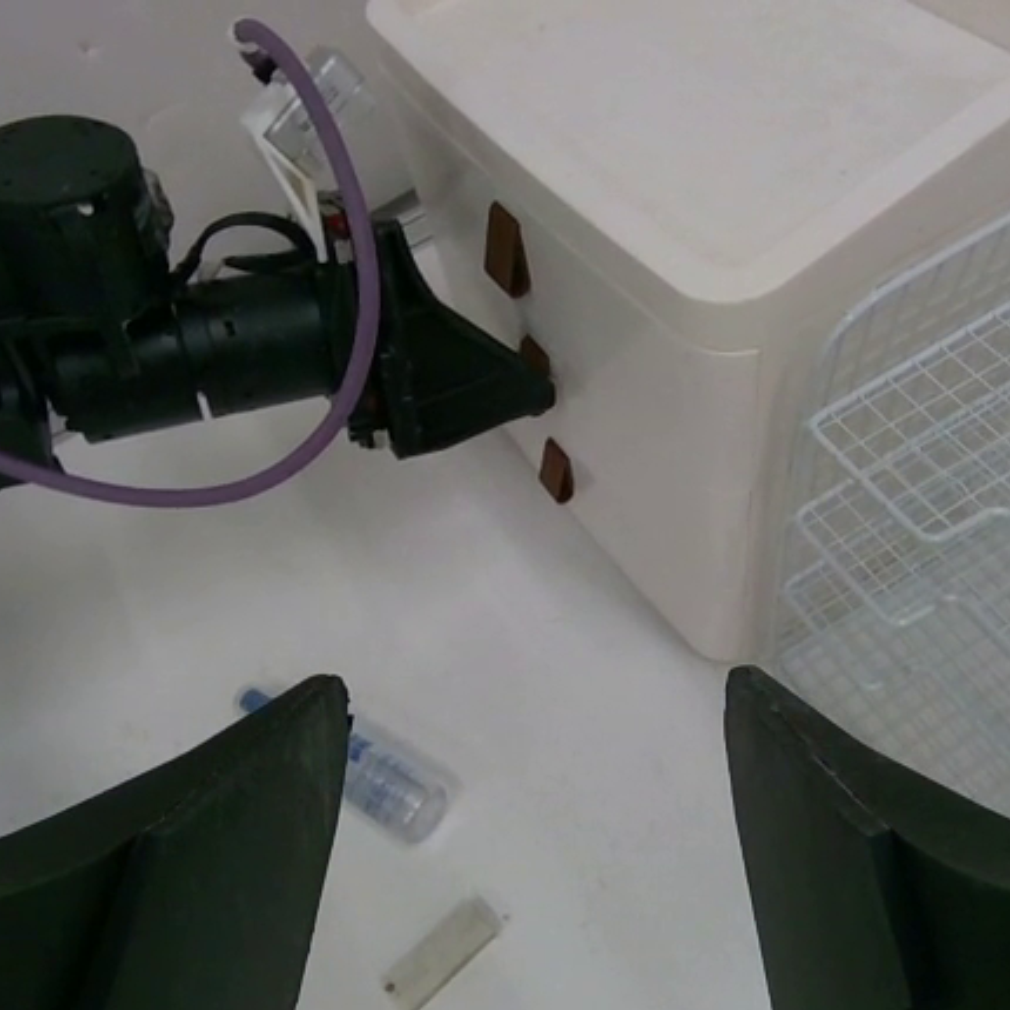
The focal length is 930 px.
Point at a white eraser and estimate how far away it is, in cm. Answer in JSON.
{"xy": [473, 926], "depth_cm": 43.6}
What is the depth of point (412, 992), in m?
0.427
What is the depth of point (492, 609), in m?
0.533
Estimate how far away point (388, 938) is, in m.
0.445
